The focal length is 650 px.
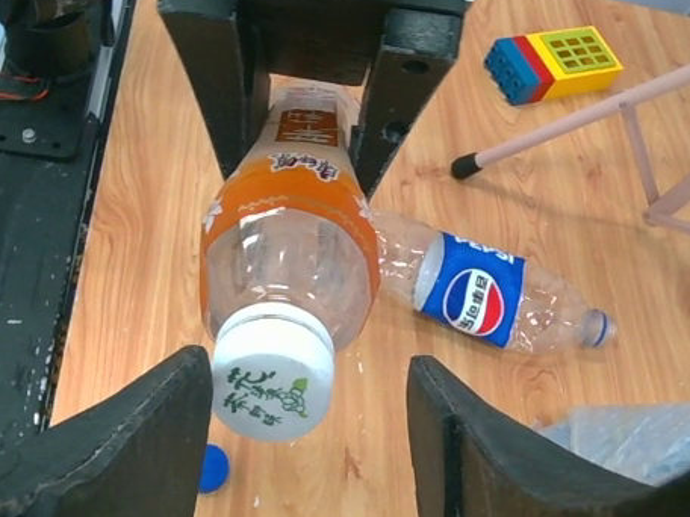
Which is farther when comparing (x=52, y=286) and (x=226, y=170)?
(x=52, y=286)

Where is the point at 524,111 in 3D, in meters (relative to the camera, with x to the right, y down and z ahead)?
(0.184, -0.151, 0.679)

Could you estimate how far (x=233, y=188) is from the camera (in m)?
0.192

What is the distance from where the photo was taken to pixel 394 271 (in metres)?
0.499

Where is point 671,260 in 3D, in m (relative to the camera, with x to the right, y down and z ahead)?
(0.313, 0.003, 0.628)

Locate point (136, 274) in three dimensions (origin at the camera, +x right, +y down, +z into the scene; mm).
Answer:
(-154, 12, 478)

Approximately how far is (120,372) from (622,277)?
0.445m

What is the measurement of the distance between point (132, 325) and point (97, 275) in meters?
0.047

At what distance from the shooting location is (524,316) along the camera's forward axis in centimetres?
51.2

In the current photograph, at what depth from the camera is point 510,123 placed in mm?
665

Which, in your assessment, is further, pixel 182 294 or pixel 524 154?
pixel 524 154

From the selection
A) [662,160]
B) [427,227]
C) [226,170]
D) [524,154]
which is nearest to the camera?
[226,170]

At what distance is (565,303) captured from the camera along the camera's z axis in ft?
1.703

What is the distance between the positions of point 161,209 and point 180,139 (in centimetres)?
7.3

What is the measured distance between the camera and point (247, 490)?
1.383ft

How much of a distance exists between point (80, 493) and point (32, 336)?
407 mm

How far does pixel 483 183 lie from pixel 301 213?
460 mm

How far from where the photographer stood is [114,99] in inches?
22.01

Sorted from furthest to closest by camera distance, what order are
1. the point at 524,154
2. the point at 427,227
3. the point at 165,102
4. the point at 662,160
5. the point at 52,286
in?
the point at 662,160 → the point at 524,154 → the point at 165,102 → the point at 427,227 → the point at 52,286

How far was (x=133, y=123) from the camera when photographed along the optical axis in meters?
0.545

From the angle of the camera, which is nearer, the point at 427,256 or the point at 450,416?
the point at 450,416

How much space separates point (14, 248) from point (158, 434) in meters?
0.416

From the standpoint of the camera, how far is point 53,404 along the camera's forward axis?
41.7cm
